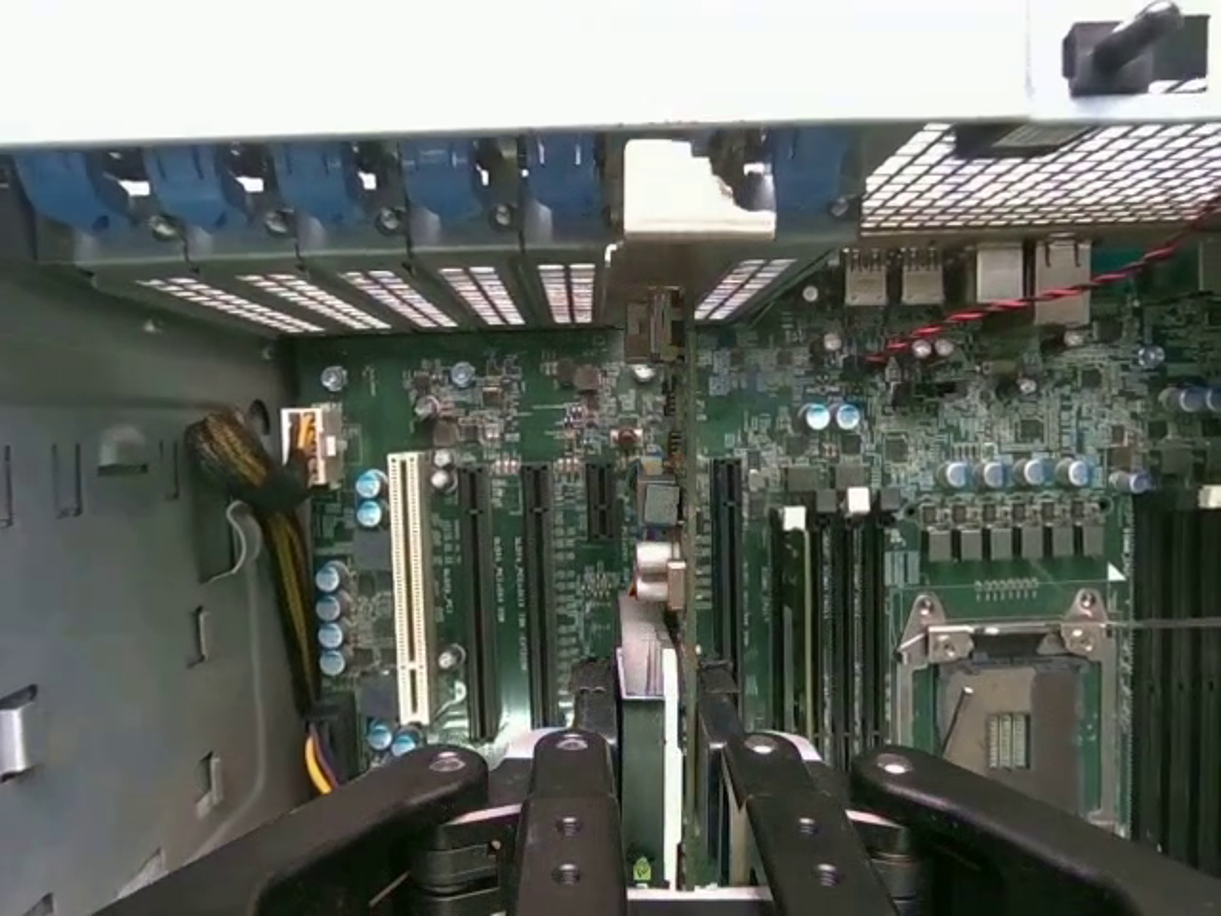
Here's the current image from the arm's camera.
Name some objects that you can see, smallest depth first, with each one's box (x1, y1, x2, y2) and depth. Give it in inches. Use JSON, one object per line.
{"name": "black cable bundle", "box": [185, 412, 319, 716], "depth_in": 6.9}
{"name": "red twisted wire", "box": [866, 191, 1221, 363], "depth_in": 9.1}
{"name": "green computer motherboard", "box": [298, 252, 1221, 832], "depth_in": 9.6}

